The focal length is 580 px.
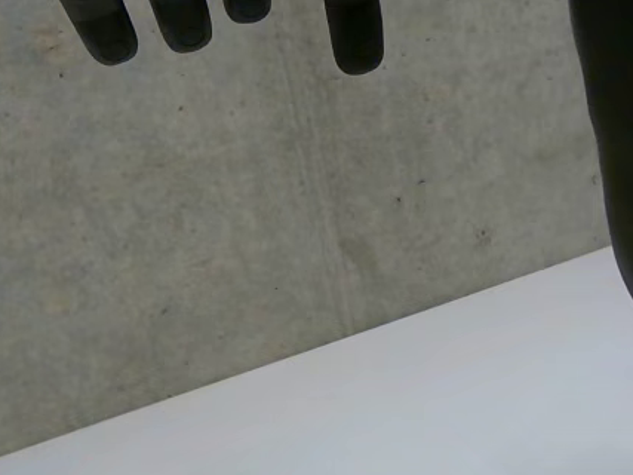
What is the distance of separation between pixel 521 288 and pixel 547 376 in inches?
9.48

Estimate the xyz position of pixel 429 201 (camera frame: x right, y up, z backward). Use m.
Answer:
(0.147, 0.048, -0.749)

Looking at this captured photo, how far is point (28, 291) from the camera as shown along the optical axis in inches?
24.86

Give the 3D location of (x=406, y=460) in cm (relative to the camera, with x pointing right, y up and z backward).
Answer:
(7.3, -17.8, -47.0)

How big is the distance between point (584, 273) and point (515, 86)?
268 mm

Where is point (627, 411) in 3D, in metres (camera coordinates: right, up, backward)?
(0.250, -0.140, -0.458)

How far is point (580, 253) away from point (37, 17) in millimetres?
751

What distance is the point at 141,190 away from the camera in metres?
0.647

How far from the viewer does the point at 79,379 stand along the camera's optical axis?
660 mm

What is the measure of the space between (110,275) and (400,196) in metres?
0.354

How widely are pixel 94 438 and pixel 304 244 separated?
30.6 centimetres

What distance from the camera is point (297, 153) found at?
690mm

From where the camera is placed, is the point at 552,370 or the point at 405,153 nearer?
the point at 552,370

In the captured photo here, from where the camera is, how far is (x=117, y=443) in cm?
61.5

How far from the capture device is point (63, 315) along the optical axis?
25.40 inches

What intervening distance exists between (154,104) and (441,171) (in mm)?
360

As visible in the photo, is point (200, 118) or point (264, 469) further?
point (200, 118)

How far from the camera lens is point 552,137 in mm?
788

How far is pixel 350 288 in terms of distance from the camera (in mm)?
736

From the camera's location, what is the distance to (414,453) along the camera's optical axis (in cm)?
47.7
